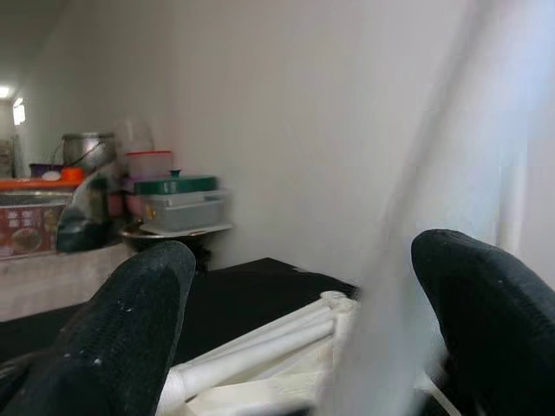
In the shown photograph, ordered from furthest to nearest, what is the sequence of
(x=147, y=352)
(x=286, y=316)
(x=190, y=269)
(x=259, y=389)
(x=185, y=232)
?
(x=185, y=232), (x=286, y=316), (x=259, y=389), (x=190, y=269), (x=147, y=352)

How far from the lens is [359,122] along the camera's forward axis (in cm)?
84.6

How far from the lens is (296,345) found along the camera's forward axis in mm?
608

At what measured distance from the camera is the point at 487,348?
66mm

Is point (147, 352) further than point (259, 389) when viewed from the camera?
No

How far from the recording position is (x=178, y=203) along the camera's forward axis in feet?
3.645

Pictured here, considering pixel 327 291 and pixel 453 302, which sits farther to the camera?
pixel 327 291

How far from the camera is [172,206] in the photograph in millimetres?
1103

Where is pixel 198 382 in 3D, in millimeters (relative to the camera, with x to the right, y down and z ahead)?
(-108, 241, 482)

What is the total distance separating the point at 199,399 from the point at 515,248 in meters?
0.512

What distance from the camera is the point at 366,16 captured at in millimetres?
819

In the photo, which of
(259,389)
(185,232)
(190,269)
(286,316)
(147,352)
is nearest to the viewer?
(147,352)

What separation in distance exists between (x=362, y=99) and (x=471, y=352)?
835mm

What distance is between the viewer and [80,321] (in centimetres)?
6.1

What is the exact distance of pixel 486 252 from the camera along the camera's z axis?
0.249ft

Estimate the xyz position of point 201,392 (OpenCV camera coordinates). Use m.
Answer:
(-0.103, 0.252, 0.477)

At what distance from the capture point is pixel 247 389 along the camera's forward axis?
19.37 inches

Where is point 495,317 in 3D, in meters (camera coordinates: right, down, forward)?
(0.041, 0.021, 0.066)

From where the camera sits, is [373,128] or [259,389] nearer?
[259,389]

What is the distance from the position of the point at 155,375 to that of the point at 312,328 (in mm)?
620

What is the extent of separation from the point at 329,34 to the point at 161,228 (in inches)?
30.32

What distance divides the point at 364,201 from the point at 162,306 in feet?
2.662
